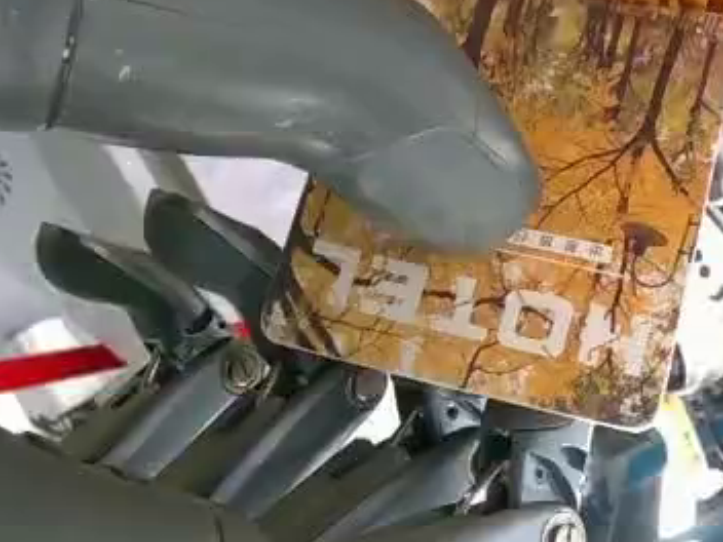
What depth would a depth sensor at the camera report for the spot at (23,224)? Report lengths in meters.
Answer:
1.4
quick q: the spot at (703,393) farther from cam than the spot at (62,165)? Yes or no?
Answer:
Yes.
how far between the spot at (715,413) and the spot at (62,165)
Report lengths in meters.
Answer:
1.5
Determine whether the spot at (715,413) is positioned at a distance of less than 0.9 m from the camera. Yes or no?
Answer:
No.
